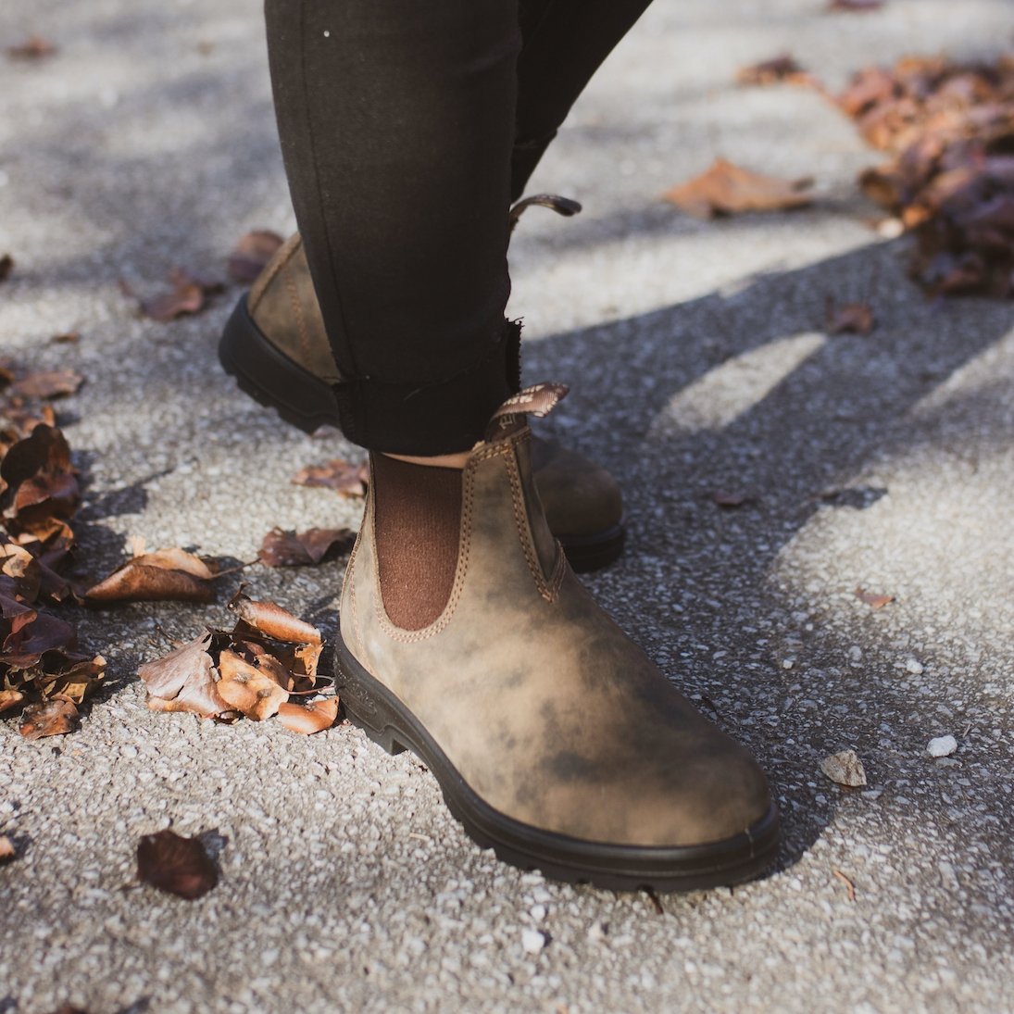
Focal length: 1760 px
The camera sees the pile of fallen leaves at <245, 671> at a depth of 39.8 inches.
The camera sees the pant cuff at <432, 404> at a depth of 34.5 inches.
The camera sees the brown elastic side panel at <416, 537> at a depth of 37.2 inches.
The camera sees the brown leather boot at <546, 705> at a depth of 35.8 inches.
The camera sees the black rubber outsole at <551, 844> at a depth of 34.9 inches.
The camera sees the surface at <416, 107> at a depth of 32.0 inches.
